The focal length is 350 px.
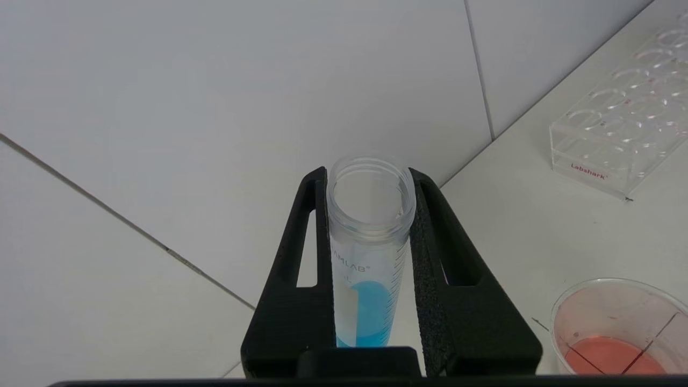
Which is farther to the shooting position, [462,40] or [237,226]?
[462,40]

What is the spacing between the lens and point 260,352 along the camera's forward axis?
64mm

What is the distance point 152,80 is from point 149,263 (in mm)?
170

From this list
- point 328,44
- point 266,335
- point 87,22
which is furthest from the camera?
point 328,44

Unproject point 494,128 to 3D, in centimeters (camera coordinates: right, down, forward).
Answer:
(22.0, -8.9, 49.4)

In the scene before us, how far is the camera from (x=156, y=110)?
0.271m

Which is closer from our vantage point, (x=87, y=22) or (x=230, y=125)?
(x=87, y=22)

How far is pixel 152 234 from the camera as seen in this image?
31.6 centimetres

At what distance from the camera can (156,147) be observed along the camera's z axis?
0.283 m

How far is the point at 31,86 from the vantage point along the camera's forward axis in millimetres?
228

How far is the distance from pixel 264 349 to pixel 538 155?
484mm

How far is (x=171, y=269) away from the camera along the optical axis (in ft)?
1.113

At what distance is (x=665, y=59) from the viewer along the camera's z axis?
0.422 meters

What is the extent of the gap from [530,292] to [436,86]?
24.8 cm

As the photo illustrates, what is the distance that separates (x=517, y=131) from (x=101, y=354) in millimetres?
573

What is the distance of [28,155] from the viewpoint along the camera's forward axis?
0.800 feet

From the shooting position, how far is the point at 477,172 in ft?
1.589

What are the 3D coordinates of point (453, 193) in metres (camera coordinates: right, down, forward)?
(0.158, 0.003, 0.483)

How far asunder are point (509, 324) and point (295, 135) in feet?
0.967

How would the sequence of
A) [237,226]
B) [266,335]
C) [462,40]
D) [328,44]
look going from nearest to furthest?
[266,335]
[328,44]
[237,226]
[462,40]

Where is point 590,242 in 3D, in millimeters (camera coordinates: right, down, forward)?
(264, 55, 363)

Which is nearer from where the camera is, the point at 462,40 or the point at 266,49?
the point at 266,49

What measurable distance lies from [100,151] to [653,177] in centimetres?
53.9
